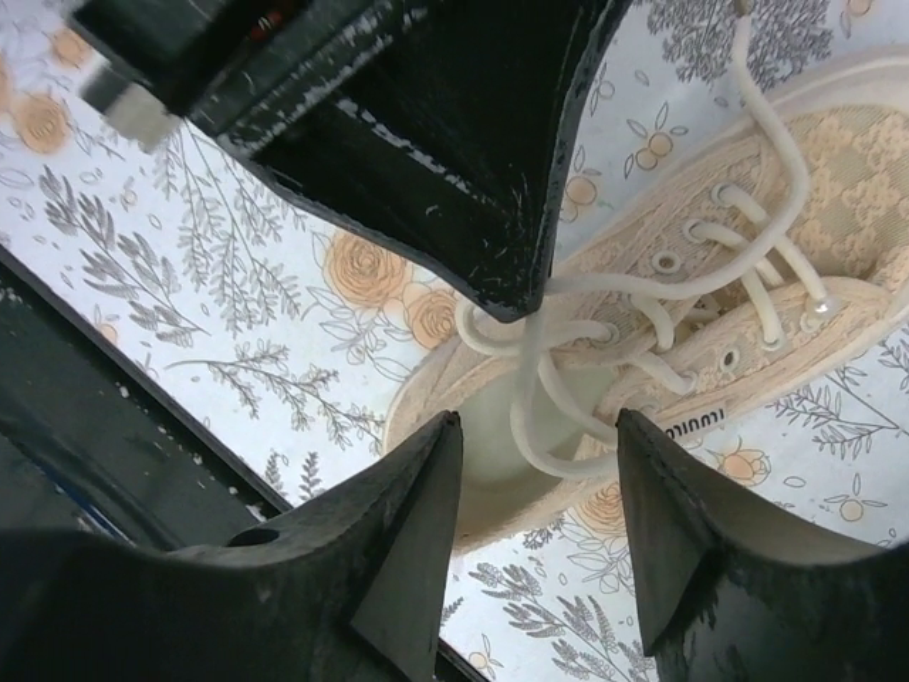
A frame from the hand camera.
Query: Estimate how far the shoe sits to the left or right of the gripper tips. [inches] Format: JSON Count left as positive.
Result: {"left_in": -2.4}
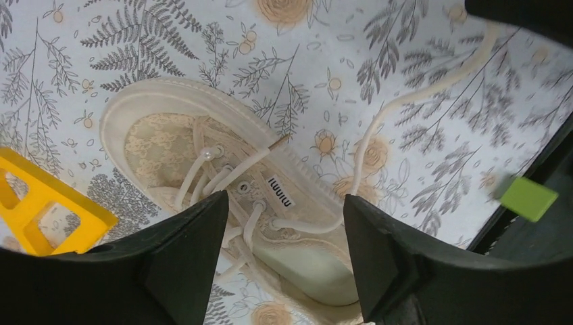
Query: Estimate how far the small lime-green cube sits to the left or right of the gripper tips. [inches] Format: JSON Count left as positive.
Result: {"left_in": -7.2}
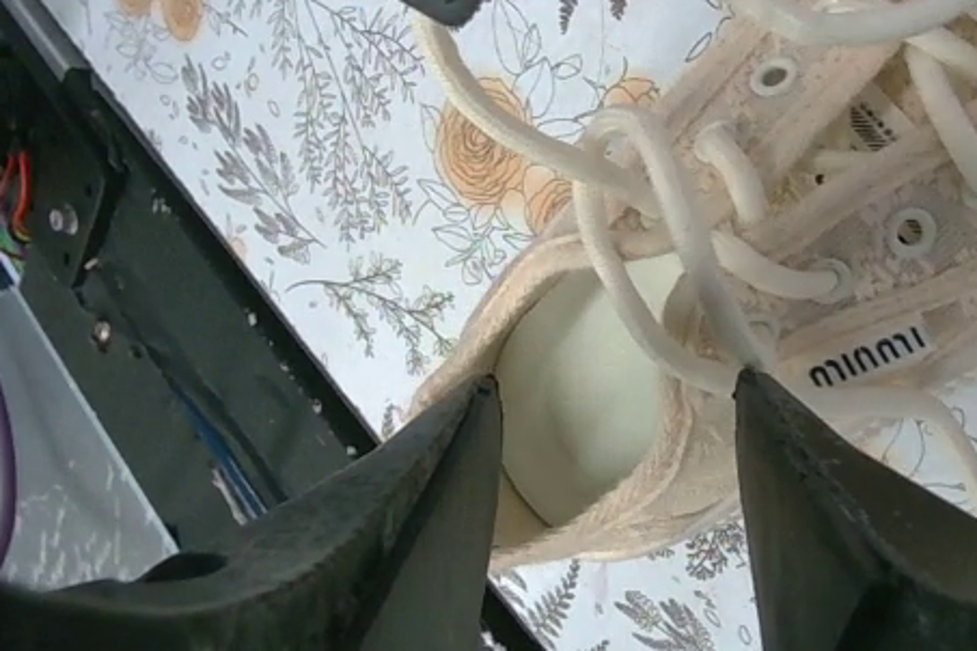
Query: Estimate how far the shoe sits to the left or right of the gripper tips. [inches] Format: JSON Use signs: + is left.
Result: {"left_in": -2.1}
